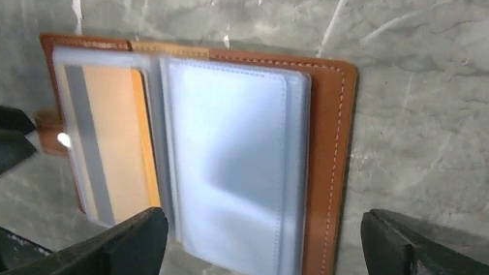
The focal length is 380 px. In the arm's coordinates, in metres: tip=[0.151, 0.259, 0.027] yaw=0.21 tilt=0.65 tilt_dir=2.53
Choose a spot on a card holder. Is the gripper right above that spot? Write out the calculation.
Card holder: pixel (236, 118)
Where the gripper would land: (279, 207)
Gap right in the picture ≈ -0.018 m
Gap up in the picture ≈ 0.035 m
Picture right, in the arm's axes = (cos(yaw), sin(yaw)) = (cos(0.21), sin(0.21)) = (0.978, 0.208)
Picture up, in the arm's axes = (-sin(yaw), cos(yaw)) = (-0.208, 0.978)
Move = gap right · picture right + gap up · picture up = -0.018 · (0.978, 0.208) + 0.035 · (-0.208, 0.978) = (-0.025, 0.030) m
Goal = tip + move = (0.151, 0.259) + (-0.025, 0.030) = (0.126, 0.289) m
Distance to move = √((-0.025)² + 0.030²) = 0.039 m
Lined up (within 0.02 m)? 0.039 ≥ 0.02, so no
